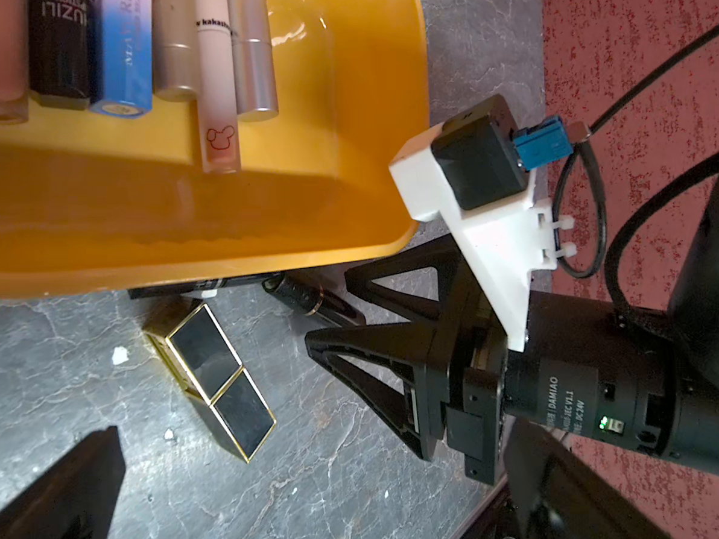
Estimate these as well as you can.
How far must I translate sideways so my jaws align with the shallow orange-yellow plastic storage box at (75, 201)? 94 millimetres to the left
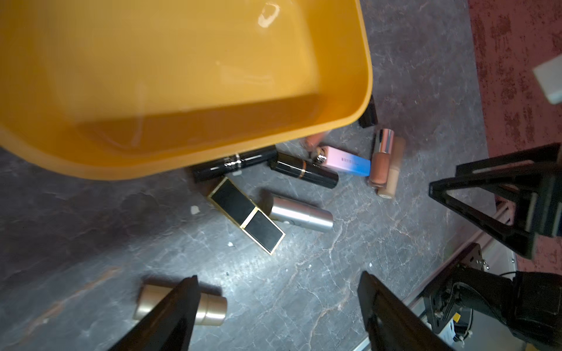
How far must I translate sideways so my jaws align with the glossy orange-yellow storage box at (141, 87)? 105 millimetres to the left
